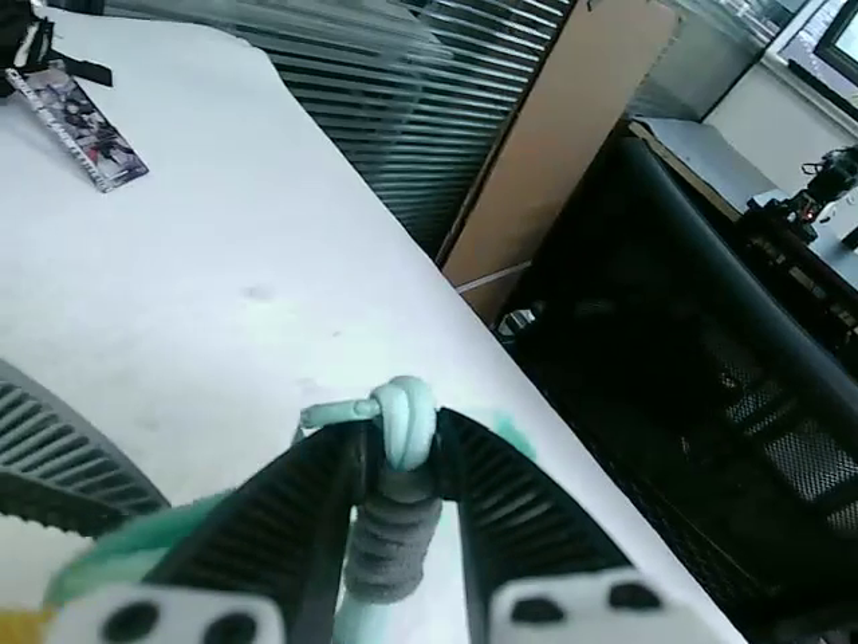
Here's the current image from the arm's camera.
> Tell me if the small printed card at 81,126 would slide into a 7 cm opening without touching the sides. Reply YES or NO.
YES
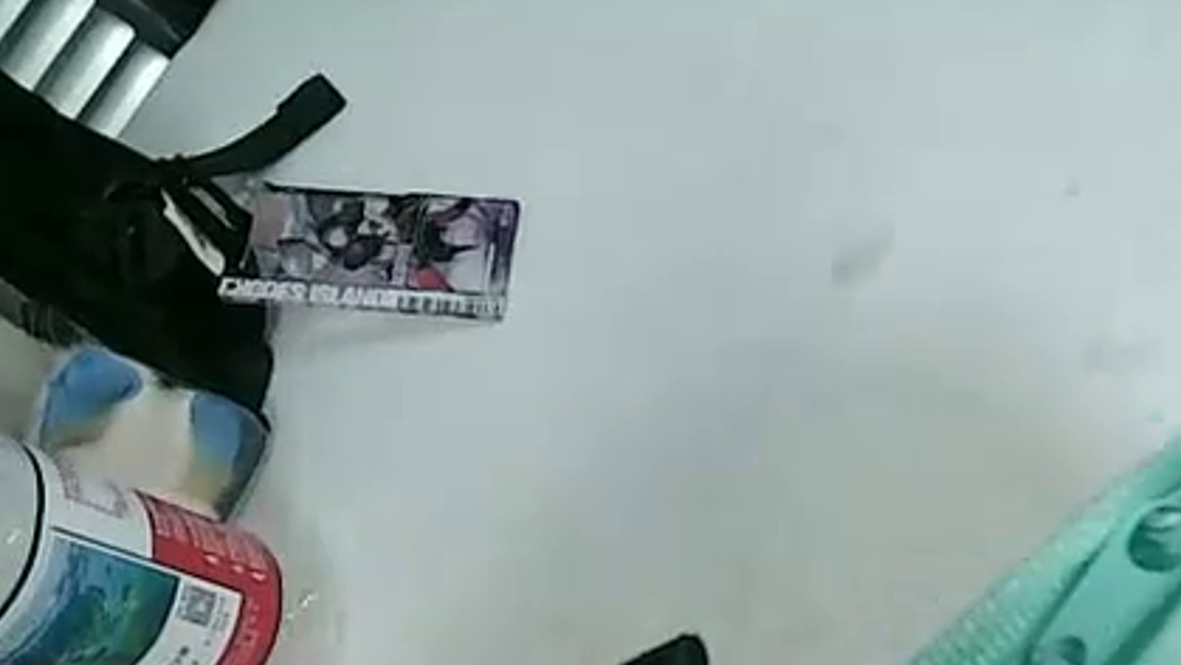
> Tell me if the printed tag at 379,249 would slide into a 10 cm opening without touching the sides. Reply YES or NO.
YES
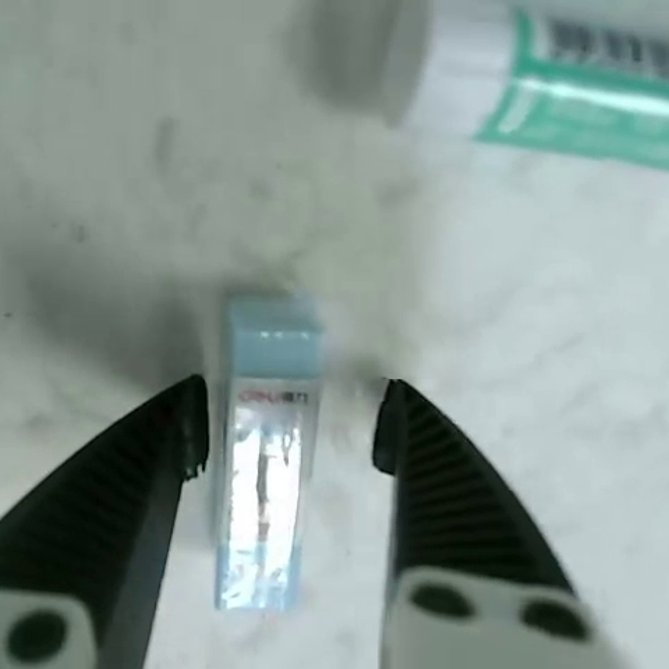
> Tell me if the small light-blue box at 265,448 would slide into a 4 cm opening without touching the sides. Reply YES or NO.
YES
